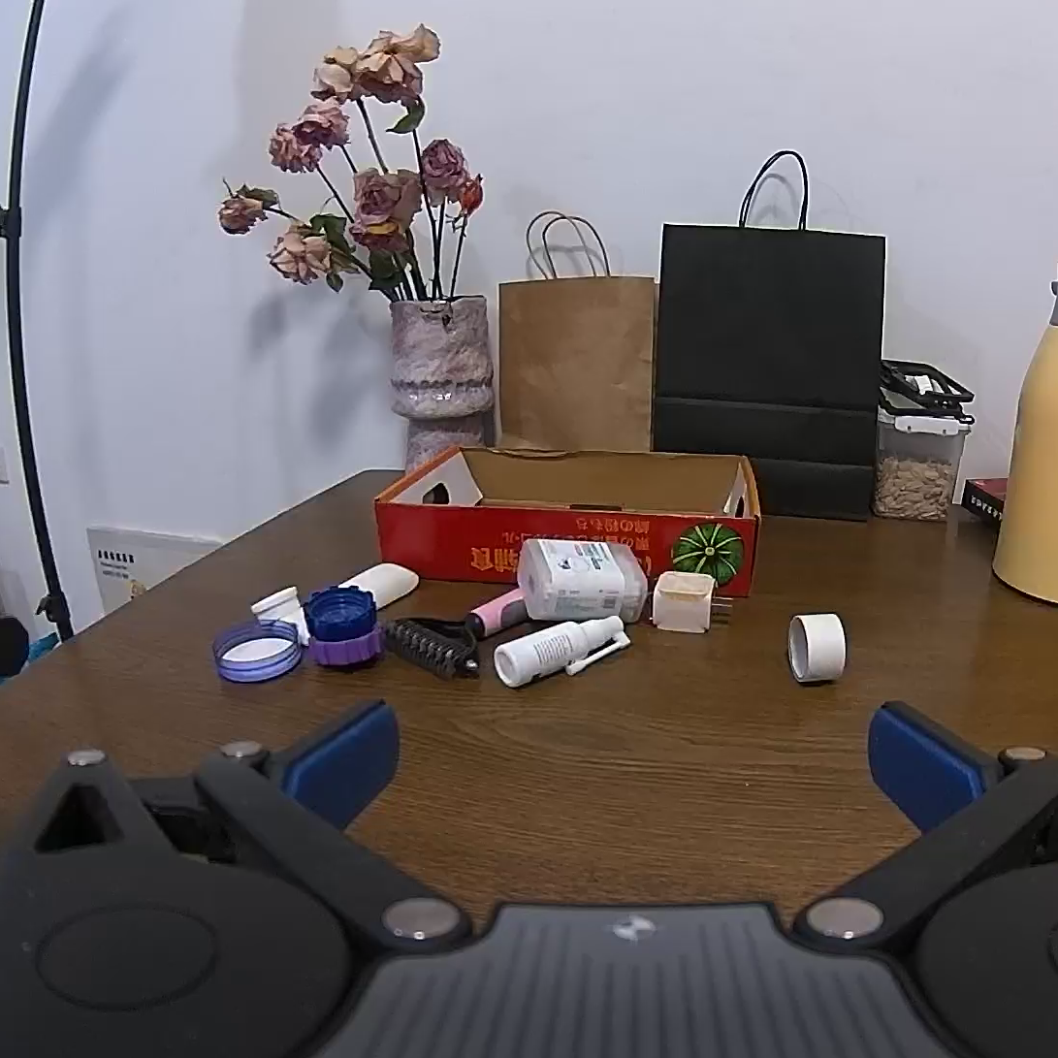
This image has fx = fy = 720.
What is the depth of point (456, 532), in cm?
60.6
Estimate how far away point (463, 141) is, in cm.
86.1
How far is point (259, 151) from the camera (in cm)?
90.8
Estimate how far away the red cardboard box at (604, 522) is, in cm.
61.8
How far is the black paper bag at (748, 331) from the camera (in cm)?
81.3
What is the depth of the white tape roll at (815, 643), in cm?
47.6
